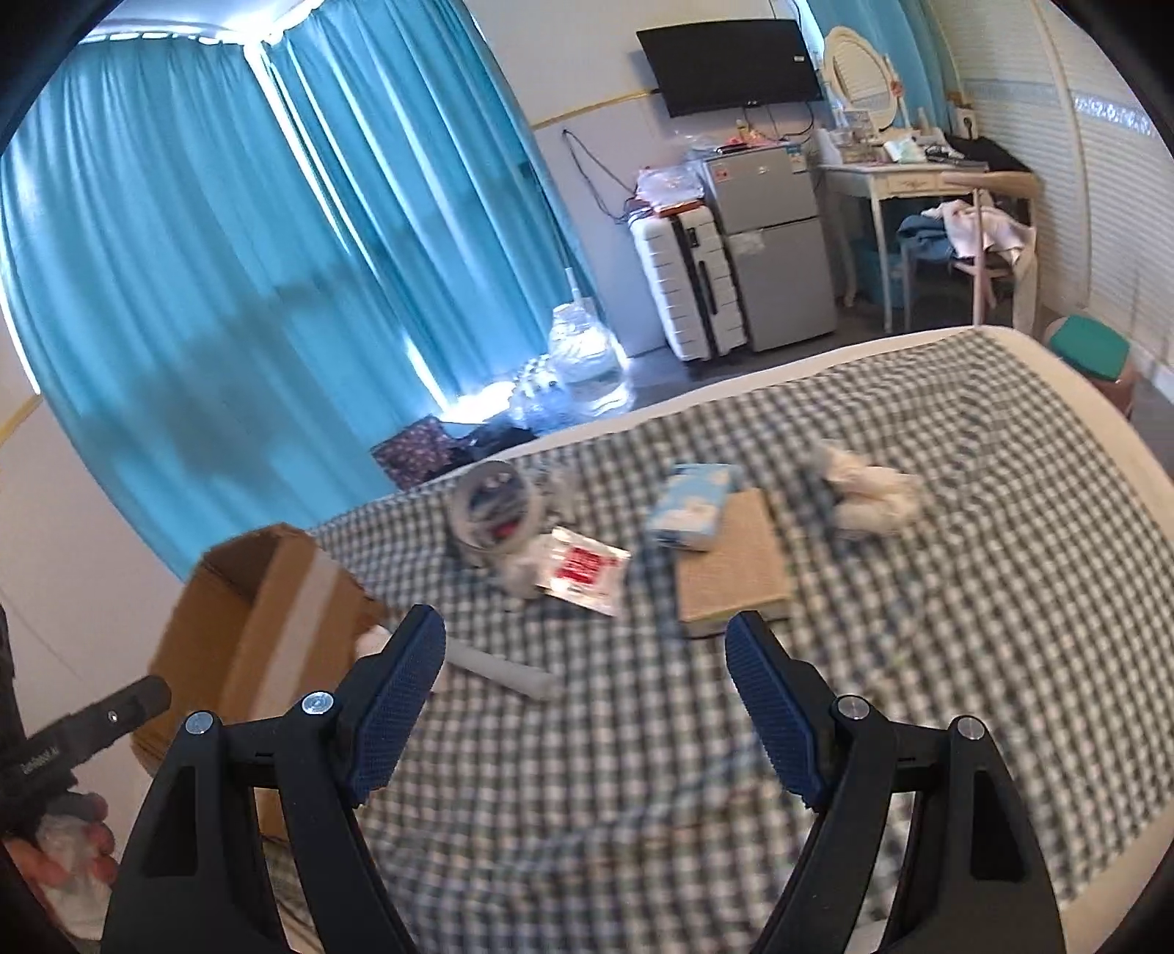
(1) Pushing the small fridge at (x=771, y=244) from its left side in the image, would it travel toward the edge or the middle of the photo? Answer in JSON.
Solution: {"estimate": "the edge"}
(2) If the white plush at (x=874, y=492) were nudged toward the picture's centre line, which way would it travel, right or left? Answer in JSON.
Solution: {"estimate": "left"}
(3) After a top-bottom mirror of this image, would the white plush at (x=874, y=492) sit in the right or left half? Answer in JSON.
Solution: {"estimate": "right"}
(4) Is pulling the white tube at (x=505, y=671) to the left in the photo a way to move it away from the blue pack at (x=693, y=506)? Answer in JSON.
Solution: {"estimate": "yes"}
(5) Rotate this picture by 180°. Which side is the white tube at (x=505, y=671) on relative to the blue pack at (x=693, y=506), left or right? Answer in JSON.
Solution: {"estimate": "right"}
